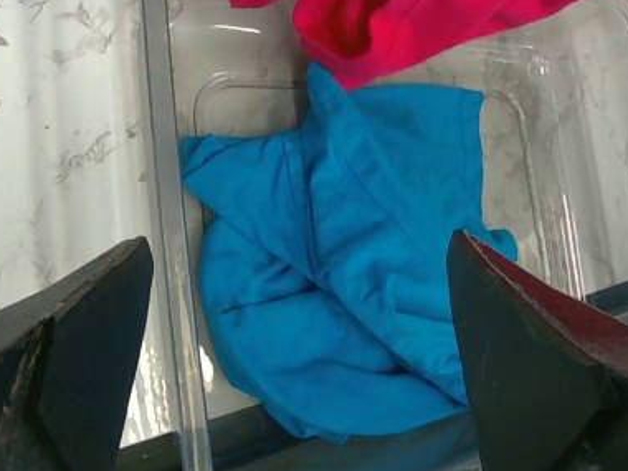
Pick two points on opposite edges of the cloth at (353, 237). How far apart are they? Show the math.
True size ~ 21.2 cm
Endpoints: (330, 74), (381, 433)
Size in the image = sqrt((381 - 330)**2 + (433 - 74)**2) = 363 px
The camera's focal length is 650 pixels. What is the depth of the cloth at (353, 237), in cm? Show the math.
Depth = focal length * true size / size in the image = 650 * 21.2 / 363 = 38.0 cm
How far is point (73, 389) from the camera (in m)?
0.10
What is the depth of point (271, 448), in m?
0.38
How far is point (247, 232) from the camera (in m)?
0.37
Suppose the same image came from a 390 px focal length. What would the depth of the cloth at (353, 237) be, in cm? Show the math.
Depth = focal length * true size / size in the image = 390 * 21.2 / 363 = 22.8 cm
